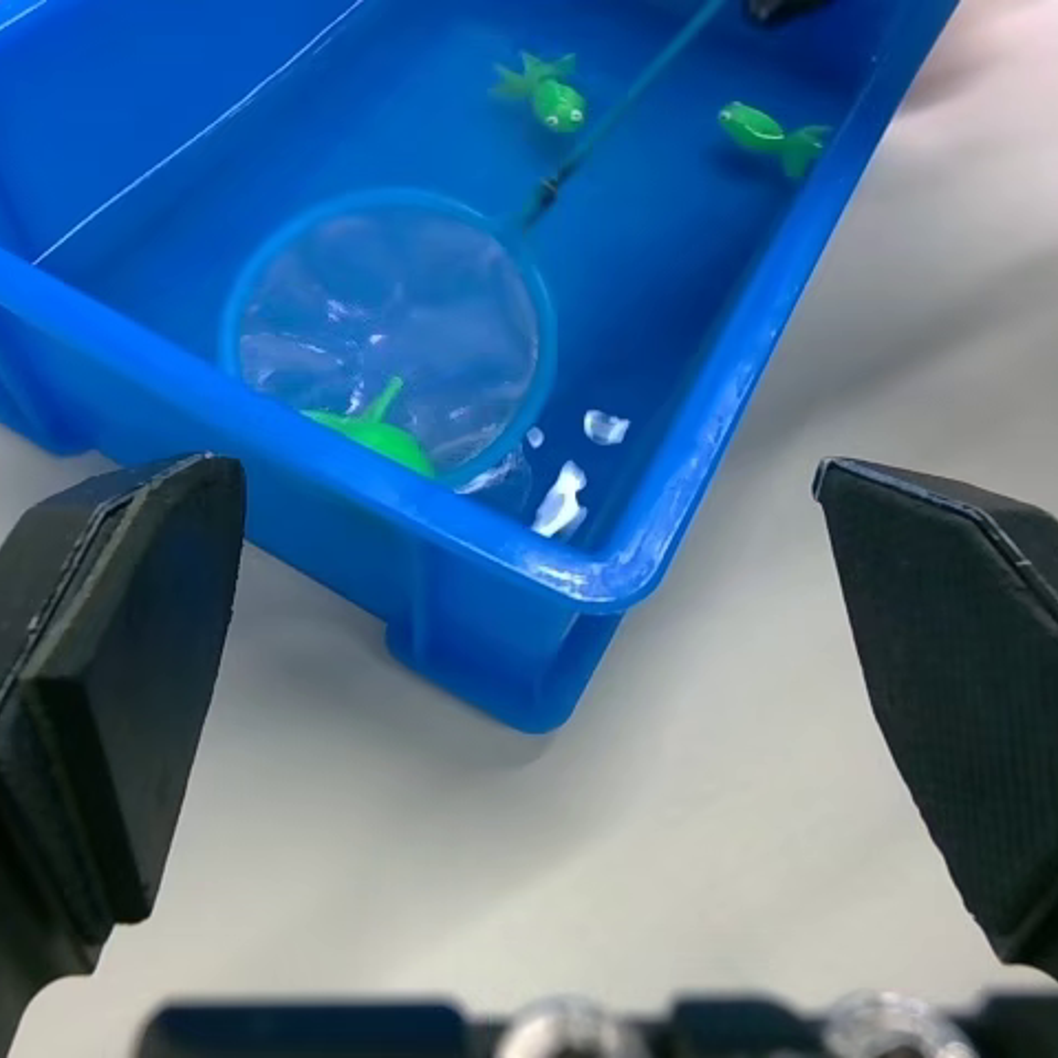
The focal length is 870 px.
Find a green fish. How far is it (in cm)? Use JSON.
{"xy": [558, 104], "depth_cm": 27.5}
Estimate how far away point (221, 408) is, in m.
0.151
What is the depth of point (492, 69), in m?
0.290
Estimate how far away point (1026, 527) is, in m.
0.071
